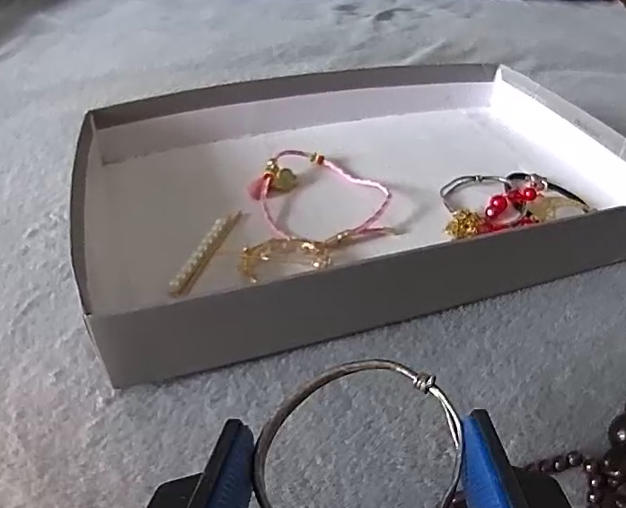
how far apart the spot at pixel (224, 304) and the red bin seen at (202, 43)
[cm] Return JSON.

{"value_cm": null}

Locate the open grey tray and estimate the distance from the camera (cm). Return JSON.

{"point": [361, 310], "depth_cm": 19.8}

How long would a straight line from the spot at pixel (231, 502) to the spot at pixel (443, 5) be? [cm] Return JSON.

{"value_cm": 82.1}

